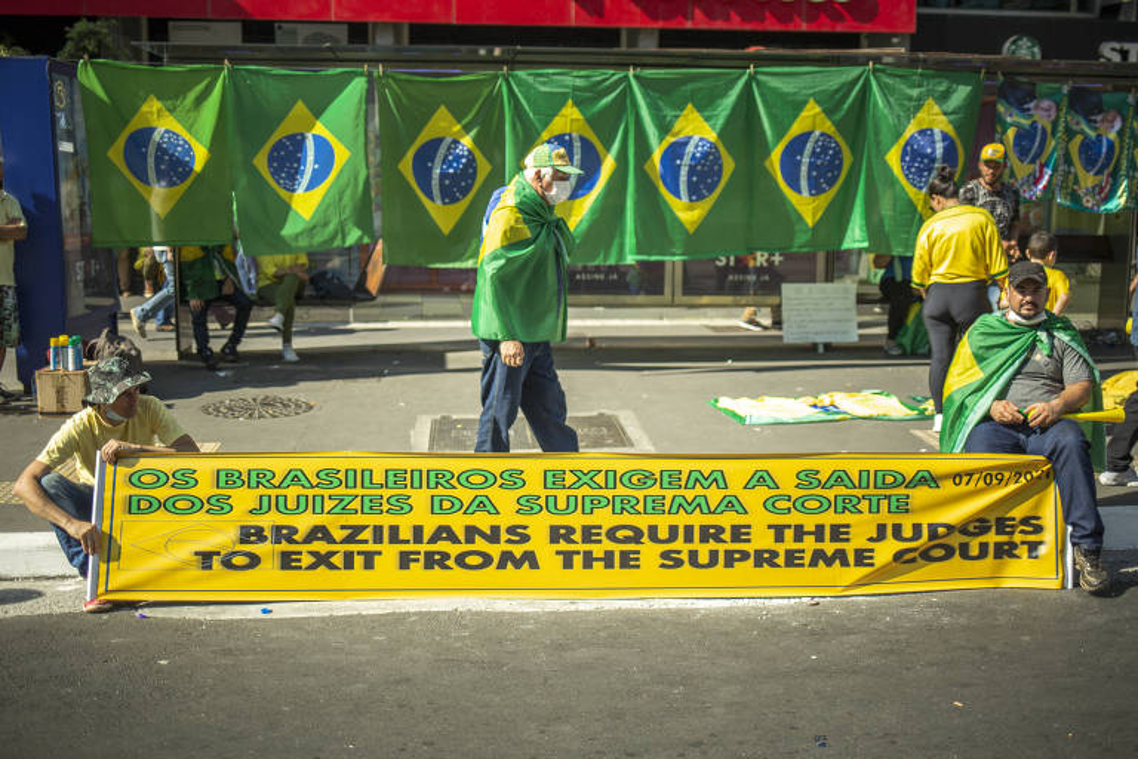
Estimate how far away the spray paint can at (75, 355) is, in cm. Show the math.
Edges: (76, 335), (75, 370)
True span ≈ 26.5 cm
Apparent span = √((76 − 75)² + (370 − 335)²) = 35 px
Focal length ≈ 1210 px
Depth = focal length × true span ÷ apparent span = 1210 × 26.5 ÷ 35 = 916.1 cm
